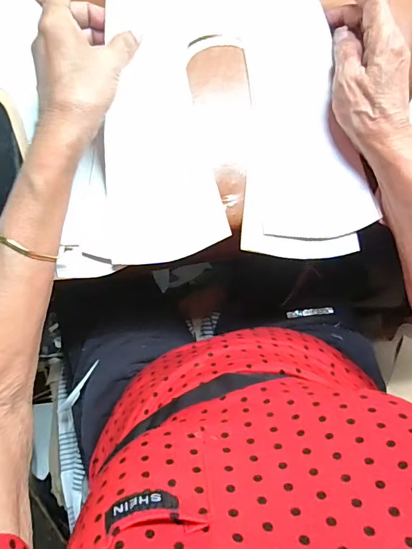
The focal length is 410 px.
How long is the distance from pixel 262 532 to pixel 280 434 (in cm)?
6.0

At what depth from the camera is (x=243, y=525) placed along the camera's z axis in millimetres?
200

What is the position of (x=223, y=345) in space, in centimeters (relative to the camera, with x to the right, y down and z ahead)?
(1.6, 6.7, 39.3)

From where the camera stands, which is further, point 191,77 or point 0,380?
point 191,77

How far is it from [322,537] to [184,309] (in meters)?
0.38

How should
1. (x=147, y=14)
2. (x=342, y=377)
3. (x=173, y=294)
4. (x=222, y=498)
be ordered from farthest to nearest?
(x=173, y=294) → (x=342, y=377) → (x=147, y=14) → (x=222, y=498)

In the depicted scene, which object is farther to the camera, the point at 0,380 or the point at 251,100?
the point at 251,100

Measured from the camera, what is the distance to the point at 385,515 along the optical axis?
0.643 feet

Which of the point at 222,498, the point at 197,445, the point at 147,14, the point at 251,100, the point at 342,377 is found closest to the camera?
the point at 222,498

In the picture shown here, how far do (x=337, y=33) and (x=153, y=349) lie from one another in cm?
36.0

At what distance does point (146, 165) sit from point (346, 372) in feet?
0.89

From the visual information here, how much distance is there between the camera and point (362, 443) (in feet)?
0.76

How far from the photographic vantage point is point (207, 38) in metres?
0.35

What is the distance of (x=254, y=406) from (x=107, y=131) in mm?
241

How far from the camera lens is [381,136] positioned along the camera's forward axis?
0.31m

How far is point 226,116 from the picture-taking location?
35.7 cm

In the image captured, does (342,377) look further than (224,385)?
Yes

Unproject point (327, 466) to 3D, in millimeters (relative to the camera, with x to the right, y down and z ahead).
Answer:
(64, 101, 224)

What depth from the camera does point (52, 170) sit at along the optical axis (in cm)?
26.3

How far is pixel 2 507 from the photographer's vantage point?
211mm

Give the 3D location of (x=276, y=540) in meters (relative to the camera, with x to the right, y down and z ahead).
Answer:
(0.032, 0.120, 0.192)

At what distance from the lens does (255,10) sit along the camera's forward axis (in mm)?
347

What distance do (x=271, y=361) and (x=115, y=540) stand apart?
205 mm
